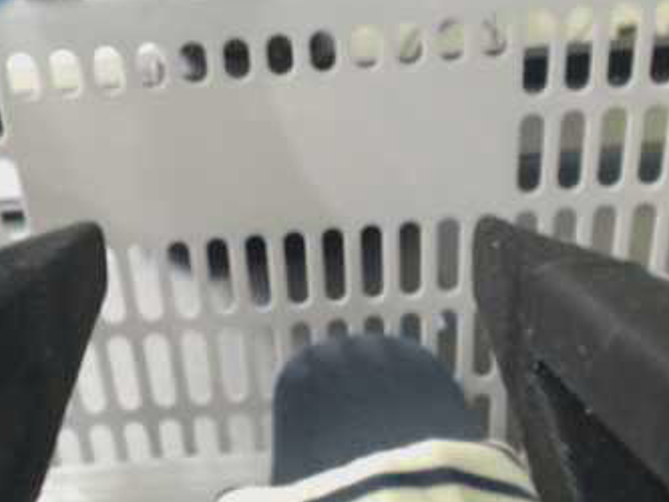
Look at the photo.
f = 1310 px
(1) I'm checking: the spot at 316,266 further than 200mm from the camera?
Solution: Yes
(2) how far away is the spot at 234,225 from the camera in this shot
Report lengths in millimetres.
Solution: Approx. 489mm
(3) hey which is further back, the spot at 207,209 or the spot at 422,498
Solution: The spot at 207,209
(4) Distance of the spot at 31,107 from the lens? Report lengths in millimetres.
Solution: Approx. 460mm
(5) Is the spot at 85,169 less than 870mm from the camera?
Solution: Yes
